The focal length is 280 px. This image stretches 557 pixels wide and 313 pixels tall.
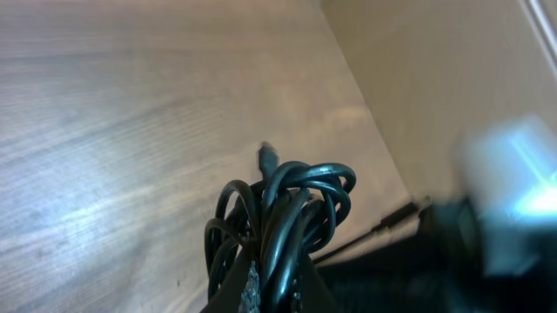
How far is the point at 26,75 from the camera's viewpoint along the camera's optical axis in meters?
0.358

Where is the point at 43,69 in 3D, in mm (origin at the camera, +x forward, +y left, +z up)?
(372, 313, 116)

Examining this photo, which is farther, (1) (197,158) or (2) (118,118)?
(1) (197,158)

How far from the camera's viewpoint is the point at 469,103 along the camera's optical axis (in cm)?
73.1

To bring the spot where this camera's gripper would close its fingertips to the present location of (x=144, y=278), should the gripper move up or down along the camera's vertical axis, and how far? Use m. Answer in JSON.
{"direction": "down", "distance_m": 0.129}

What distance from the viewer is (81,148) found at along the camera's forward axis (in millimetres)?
373

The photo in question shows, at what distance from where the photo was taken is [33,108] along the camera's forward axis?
352 mm

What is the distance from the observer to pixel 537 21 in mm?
606

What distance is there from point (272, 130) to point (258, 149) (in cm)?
6.3

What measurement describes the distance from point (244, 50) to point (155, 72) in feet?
0.731

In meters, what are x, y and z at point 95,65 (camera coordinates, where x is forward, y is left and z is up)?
(0.415, 0.273, 0.135)

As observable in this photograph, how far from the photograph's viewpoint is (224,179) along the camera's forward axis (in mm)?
498

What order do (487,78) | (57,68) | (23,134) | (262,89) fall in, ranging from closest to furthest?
(23,134) < (57,68) < (262,89) < (487,78)

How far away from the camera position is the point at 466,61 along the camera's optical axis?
708 mm

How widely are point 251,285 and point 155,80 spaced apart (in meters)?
0.476

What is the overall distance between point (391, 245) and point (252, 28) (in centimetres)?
63.7

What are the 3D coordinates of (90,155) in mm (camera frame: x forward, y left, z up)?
(376, 254, 2)

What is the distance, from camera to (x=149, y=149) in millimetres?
429

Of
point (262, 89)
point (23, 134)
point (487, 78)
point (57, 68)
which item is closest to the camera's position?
point (23, 134)

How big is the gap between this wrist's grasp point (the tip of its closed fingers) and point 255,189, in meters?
0.025

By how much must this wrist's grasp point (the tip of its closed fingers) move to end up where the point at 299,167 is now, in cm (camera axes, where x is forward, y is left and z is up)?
(1.1, -0.9, 3.0)

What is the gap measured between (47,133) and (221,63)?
1.058 ft

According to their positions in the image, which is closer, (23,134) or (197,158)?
(23,134)

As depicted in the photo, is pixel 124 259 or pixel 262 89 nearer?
pixel 124 259

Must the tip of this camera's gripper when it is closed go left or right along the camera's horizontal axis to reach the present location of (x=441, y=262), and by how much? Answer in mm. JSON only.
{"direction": "right", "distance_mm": 79}

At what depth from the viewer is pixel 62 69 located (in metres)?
0.386

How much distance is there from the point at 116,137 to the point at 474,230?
0.429m
